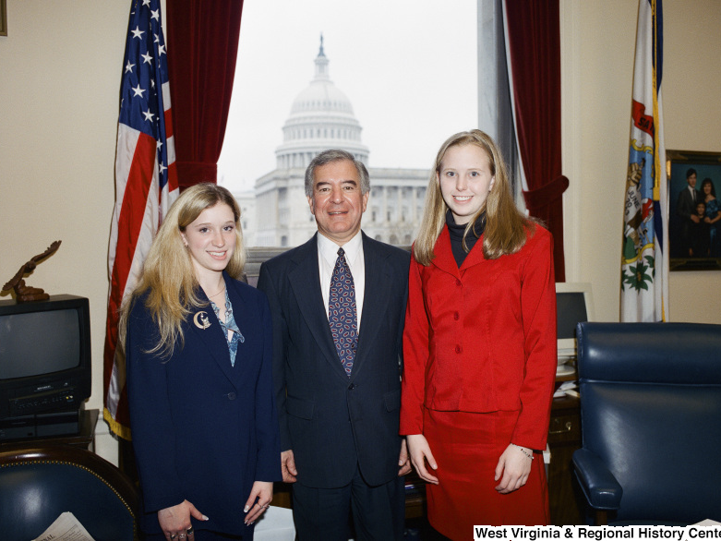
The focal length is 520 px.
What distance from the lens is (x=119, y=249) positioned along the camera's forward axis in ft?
8.48

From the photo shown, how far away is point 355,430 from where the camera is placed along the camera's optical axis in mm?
1810

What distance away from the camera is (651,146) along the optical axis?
10.6 feet

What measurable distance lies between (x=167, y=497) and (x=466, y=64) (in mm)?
3301

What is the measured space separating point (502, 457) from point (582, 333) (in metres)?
0.83

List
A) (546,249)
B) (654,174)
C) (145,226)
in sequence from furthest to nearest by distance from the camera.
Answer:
(654,174), (145,226), (546,249)

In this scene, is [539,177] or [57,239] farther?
[539,177]

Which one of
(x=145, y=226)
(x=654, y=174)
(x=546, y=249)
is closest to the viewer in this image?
(x=546, y=249)

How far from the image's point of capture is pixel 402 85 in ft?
11.7

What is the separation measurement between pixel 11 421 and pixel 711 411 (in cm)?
292

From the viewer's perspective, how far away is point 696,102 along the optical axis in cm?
368

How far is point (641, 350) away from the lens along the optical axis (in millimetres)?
2129

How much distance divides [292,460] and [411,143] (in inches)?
95.0

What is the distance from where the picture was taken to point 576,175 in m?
3.52

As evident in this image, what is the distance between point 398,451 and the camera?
1.90 metres

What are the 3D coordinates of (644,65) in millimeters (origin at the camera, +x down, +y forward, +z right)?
(-1292, 3244, 1789)

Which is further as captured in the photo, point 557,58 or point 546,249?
point 557,58

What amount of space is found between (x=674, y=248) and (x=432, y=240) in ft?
8.75

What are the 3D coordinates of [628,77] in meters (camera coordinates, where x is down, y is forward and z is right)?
(-1.34, 3.58, 1.86)

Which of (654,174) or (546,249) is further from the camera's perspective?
(654,174)

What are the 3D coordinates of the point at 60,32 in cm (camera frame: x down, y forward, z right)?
(-126, 275, -159)

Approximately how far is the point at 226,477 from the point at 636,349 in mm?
1673

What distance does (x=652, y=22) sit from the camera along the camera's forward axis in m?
3.20
